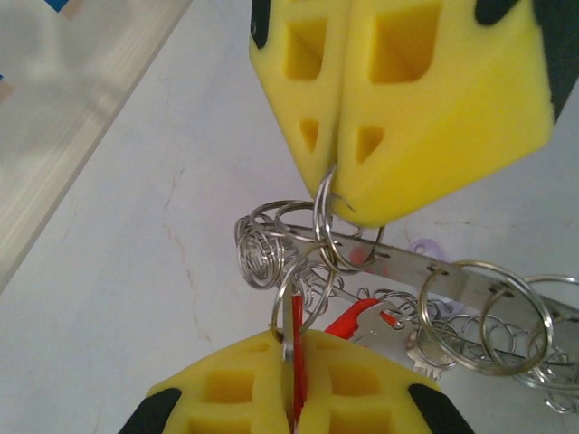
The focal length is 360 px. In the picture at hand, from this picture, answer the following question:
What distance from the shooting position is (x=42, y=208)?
498 millimetres

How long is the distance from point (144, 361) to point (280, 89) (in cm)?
27.1

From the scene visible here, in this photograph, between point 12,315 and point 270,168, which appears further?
point 12,315

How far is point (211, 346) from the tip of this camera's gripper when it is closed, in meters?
0.176

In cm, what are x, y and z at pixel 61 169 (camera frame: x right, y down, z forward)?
(-33.3, -6.8, 51.4)

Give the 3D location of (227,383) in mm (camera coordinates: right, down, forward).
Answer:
(-12, 33, 71)

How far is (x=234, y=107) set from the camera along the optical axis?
39.1 cm

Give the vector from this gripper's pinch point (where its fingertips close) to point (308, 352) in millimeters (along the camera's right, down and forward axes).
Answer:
(2, -5, -16)

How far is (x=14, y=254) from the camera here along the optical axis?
474mm

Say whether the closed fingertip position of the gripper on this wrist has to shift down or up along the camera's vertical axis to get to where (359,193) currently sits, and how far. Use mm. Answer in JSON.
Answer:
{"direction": "up", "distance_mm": 39}

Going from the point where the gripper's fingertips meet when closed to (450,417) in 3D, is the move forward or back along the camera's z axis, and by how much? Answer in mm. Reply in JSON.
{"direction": "back", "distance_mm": 39}

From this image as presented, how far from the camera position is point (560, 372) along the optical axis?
0.458ft

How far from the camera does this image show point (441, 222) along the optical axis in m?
0.214

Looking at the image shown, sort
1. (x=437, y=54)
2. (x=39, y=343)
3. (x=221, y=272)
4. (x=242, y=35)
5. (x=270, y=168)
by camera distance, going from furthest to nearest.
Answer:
1. (x=242, y=35)
2. (x=39, y=343)
3. (x=270, y=168)
4. (x=221, y=272)
5. (x=437, y=54)

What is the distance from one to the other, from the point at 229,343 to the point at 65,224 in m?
0.328

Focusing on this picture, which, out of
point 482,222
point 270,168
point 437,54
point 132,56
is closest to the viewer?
point 437,54

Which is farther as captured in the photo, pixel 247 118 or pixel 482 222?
pixel 247 118

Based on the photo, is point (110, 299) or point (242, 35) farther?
point (242, 35)

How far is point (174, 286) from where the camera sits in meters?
0.299

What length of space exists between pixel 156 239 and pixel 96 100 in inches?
13.20

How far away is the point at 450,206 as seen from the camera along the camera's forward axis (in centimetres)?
21.6

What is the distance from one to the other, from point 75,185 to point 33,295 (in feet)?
0.521

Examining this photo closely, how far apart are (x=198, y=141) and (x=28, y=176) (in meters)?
0.275

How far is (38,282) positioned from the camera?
41.3cm

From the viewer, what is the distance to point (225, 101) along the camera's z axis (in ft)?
1.331

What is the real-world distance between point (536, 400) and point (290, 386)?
0.149 meters

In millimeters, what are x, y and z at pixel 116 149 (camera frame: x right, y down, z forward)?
(-238, -92, 485)
